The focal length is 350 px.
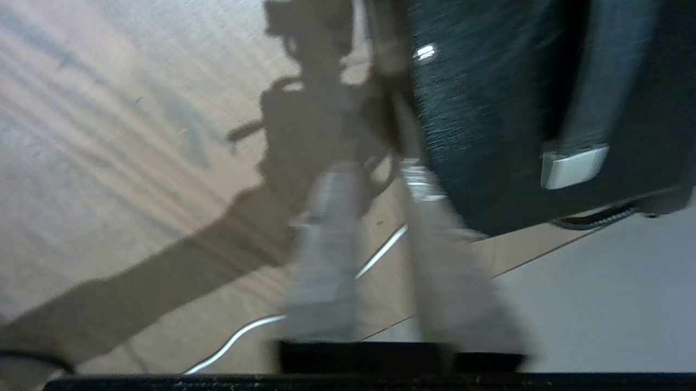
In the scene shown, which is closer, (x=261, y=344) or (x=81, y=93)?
(x=81, y=93)

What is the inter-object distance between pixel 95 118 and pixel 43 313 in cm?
28.4

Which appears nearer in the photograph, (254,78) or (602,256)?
(254,78)

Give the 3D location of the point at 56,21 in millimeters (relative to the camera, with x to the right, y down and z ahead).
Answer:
(-215, -129, 253)

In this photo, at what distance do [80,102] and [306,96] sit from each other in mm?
188

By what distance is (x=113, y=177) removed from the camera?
1.085 feet

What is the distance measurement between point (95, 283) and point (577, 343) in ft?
1.86

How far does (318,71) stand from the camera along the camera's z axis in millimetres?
304

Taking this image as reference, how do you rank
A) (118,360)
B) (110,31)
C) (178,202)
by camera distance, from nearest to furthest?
(110,31)
(178,202)
(118,360)

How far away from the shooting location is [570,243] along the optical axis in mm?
484

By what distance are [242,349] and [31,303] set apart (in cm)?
26.2

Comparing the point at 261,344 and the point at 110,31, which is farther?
the point at 261,344

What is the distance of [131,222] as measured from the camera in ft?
1.19

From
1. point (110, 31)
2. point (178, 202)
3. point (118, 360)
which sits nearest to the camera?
point (110, 31)

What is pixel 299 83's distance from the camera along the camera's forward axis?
307 mm

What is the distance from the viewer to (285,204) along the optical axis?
379mm

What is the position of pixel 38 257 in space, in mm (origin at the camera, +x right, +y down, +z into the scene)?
(-334, 65, 370)

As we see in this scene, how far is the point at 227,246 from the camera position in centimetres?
40.1

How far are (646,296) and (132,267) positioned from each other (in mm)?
589

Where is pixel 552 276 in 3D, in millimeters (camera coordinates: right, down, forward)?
(275, 108, 471)

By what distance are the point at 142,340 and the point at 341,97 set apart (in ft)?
1.40

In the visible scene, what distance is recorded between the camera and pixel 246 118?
1.042 feet

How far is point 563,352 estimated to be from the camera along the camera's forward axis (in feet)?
1.33
